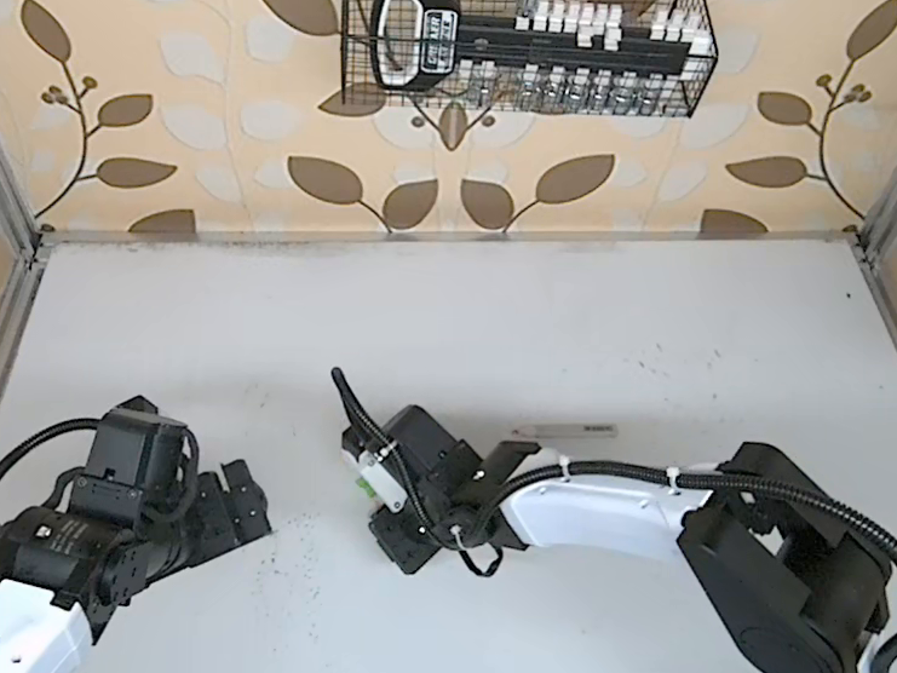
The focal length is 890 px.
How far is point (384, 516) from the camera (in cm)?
85.9
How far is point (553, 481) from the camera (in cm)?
65.6
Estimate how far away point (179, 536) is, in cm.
67.8
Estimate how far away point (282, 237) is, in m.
1.261
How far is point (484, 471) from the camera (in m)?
0.724
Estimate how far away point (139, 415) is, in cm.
61.3
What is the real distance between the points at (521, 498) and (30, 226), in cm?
90.9
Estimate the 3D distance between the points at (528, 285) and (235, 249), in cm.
41.4
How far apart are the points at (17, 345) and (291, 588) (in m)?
0.508
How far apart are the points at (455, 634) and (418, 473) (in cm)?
21.6
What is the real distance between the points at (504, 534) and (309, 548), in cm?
31.2
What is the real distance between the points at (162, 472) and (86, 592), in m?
0.116
